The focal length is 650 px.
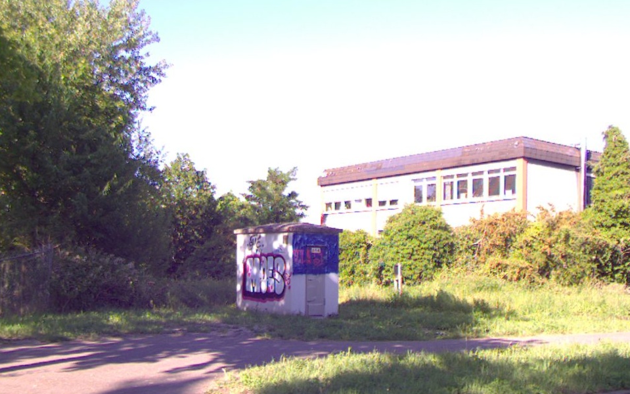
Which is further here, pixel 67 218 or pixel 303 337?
pixel 67 218

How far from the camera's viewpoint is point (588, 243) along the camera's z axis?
31.4 meters

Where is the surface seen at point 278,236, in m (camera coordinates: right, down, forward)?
(-1.02, 1.05, 17.89)

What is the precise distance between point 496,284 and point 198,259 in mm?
27643

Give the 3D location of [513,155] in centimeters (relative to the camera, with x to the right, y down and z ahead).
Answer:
(1161, -226, 3963)

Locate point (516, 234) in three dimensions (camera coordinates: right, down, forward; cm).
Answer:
(961, 181, 3212)

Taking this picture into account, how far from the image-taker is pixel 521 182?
39.6 m

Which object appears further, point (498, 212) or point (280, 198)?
point (280, 198)

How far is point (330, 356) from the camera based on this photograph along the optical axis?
8.88 meters

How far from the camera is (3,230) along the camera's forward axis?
18.5 metres

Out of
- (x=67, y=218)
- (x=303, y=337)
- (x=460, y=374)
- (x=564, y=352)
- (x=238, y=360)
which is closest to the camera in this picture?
(x=460, y=374)

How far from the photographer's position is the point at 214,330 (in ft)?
40.1

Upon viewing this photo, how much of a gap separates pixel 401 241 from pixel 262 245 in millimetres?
14803

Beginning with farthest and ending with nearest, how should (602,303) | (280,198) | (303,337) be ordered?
(280,198) > (602,303) > (303,337)

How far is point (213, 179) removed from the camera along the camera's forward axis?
2237 inches

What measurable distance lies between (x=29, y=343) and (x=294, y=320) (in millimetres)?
5845

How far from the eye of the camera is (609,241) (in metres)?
31.0

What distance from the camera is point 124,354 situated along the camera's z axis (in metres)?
9.05

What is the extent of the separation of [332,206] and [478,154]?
14134 mm

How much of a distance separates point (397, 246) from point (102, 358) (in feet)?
79.4

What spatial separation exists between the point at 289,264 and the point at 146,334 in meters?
6.60

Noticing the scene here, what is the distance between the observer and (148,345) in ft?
32.8
